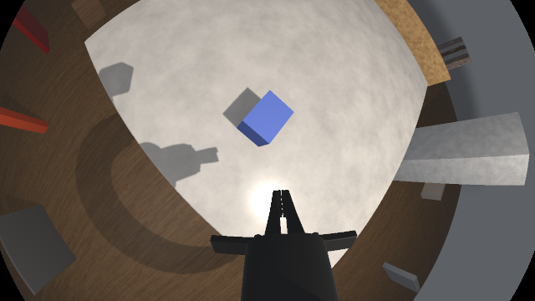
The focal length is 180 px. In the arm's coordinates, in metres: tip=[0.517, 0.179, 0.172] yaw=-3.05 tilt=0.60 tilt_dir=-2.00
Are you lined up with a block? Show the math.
Block: pixel (265, 119)
Going straight down, the gripper lands at: (249, 178)
Gap right in the picture ≈ 0.011 m
Gap up in the picture ≈ 0.083 m
Picture right, in the arm's axes = (cos(yaw), sin(yaw)) = (cos(-3.05), sin(-3.05)) = (-0.996, -0.091)
Picture up, in the arm's axes = (-sin(yaw), cos(yaw)) = (0.091, -0.996)
Move = gap right · picture right + gap up · picture up = 0.011 · (-0.996, -0.091) + 0.083 · (0.091, -0.996) = (-0.003, -0.084) m
New position = tip + move = (0.517, 0.179) + (-0.003, -0.084) = (0.514, 0.095) m
Distance to move = √((-0.003)² + (-0.084)²) = 0.084 m
Lined up (within 0.02 m)? 0.084 ≥ 0.02, so no
